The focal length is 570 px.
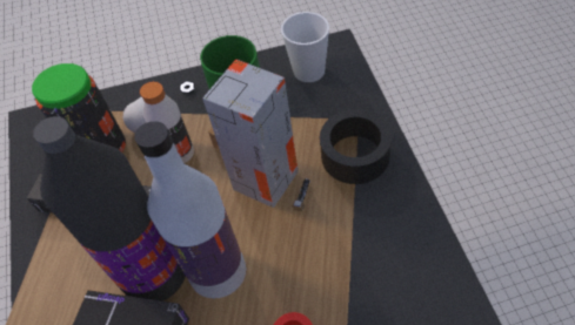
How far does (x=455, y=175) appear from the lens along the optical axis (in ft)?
5.35

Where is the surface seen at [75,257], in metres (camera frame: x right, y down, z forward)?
(-0.289, 0.132, 0.815)

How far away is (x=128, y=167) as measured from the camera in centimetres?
60.1

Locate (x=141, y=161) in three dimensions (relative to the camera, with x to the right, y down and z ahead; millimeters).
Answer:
(-222, -1, 902)

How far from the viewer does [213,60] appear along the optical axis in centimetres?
93.9

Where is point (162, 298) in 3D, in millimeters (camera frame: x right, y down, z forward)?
(-161, 178, 757)

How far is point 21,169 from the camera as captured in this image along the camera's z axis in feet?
3.00

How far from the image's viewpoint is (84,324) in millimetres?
700

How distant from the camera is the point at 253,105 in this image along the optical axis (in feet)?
2.22

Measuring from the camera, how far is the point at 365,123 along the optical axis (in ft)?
2.81

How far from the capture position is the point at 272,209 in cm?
82.8

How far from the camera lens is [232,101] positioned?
682mm
